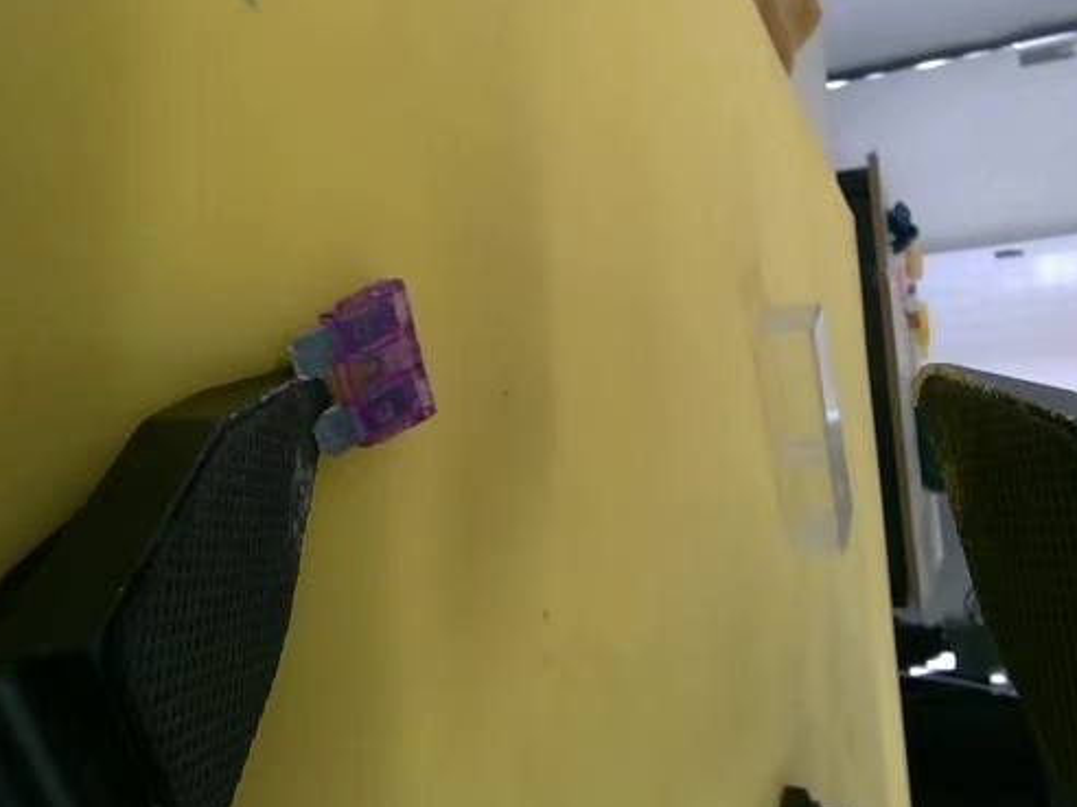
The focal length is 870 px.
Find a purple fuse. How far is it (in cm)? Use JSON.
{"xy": [371, 364], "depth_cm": 10.1}
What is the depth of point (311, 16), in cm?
11.5
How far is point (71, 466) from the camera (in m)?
0.074
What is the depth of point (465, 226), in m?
0.145
